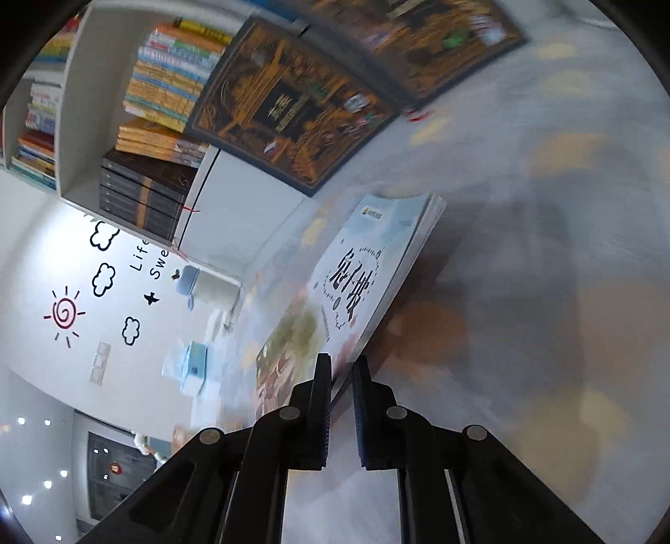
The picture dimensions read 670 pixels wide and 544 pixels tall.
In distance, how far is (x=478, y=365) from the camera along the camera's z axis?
105mm

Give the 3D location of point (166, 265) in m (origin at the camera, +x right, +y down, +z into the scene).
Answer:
(-1.241, -0.229, 1.564)

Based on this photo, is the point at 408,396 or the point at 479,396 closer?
the point at 479,396

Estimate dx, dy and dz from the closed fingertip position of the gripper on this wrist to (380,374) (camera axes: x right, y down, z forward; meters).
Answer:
(0.025, 0.011, 0.021)

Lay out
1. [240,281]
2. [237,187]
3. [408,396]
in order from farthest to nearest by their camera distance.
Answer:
[240,281] > [237,187] > [408,396]

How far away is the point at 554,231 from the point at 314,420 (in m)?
0.136

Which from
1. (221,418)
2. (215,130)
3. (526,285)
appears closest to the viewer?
(526,285)

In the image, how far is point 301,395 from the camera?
0.326ft

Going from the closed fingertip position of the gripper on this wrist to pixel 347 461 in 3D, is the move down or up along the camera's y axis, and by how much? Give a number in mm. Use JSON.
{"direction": "down", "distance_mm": 69}

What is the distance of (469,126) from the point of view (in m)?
0.163

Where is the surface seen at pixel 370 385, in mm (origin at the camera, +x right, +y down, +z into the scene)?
(13, 36, 100)

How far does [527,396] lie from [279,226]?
47.4 cm

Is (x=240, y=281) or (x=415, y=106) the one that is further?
(x=240, y=281)

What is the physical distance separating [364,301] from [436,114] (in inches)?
8.91

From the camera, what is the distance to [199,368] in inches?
23.11

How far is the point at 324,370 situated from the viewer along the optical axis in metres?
0.112

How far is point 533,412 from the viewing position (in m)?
0.075

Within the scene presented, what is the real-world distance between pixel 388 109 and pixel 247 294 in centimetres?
40.3

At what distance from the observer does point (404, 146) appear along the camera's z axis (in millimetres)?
235

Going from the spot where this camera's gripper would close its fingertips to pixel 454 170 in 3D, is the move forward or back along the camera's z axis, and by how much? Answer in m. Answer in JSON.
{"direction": "forward", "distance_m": 0.033}

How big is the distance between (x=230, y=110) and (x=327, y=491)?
42.1cm

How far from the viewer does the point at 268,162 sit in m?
0.337

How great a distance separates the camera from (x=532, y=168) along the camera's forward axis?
0.107m

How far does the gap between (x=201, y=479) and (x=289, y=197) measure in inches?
17.05

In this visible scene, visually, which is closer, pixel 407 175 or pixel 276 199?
pixel 407 175

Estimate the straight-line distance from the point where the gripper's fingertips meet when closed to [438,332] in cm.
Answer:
5.5

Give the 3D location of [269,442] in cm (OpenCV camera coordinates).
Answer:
(-2.0, 4.3, 6.5)
